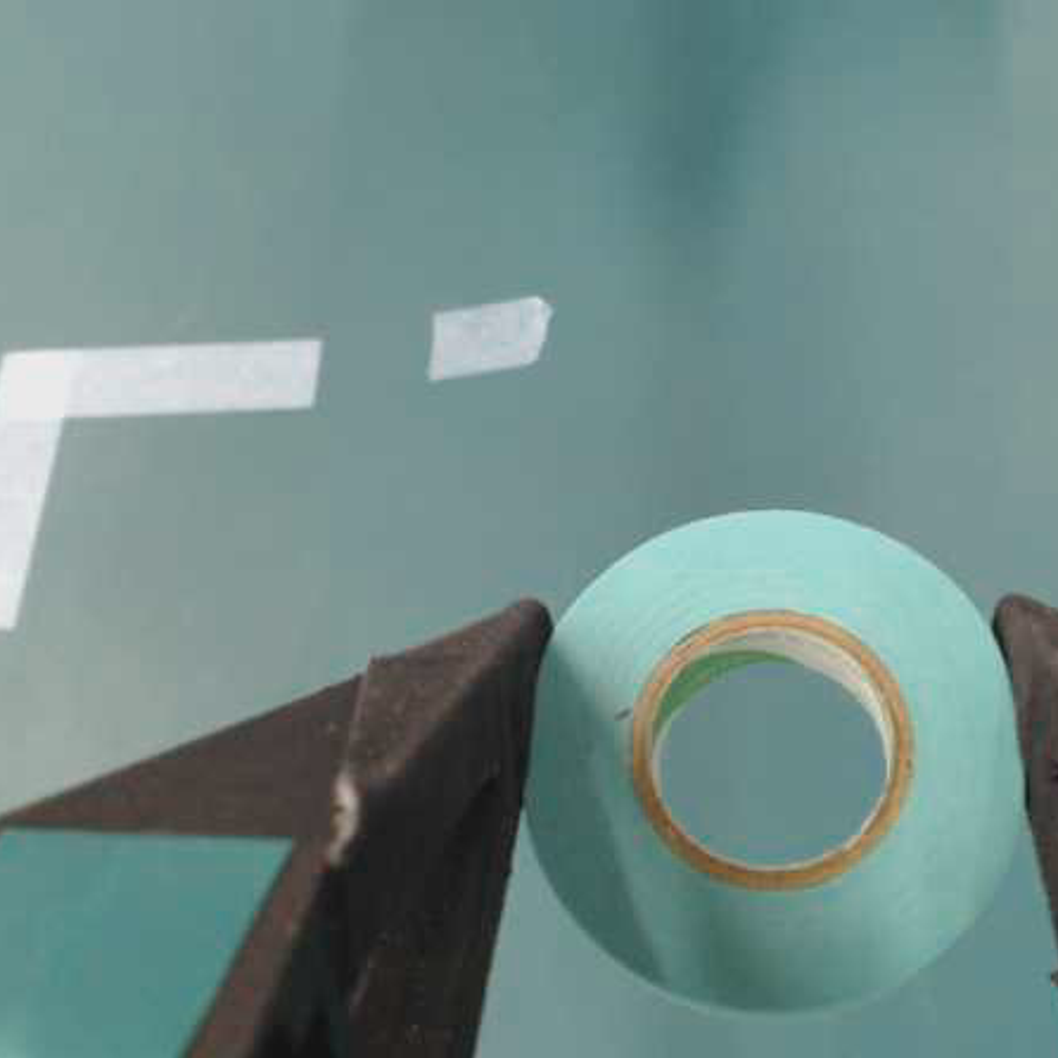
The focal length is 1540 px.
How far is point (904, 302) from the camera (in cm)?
34.3
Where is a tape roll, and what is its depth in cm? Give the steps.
Pixel: (729, 591)
Edge pixels: (774, 513), (774, 1009)
Size in the image = 1009 - 513 = 496 px
Real size ≈ 5.2 cm
Depth = focal length × real size / size in the image = 1540 × 5.2 / 496 = 16.1 cm
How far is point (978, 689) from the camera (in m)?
0.157
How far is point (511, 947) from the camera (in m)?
0.289
